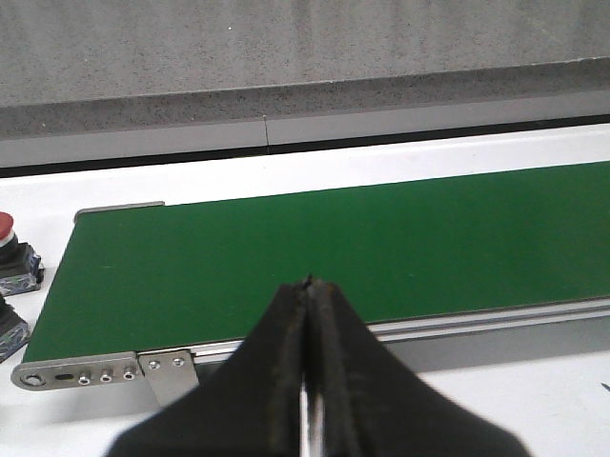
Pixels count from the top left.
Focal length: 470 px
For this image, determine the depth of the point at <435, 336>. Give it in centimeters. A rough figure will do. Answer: around 33 cm
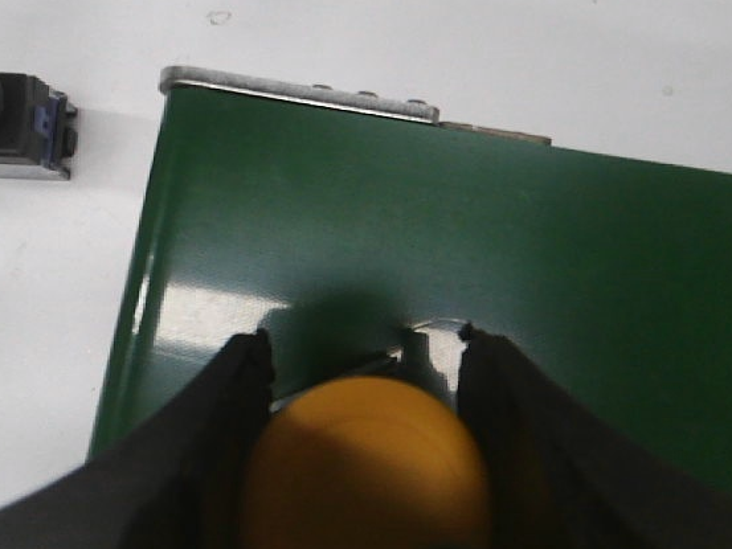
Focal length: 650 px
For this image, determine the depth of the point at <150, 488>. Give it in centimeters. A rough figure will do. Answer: around 7 cm
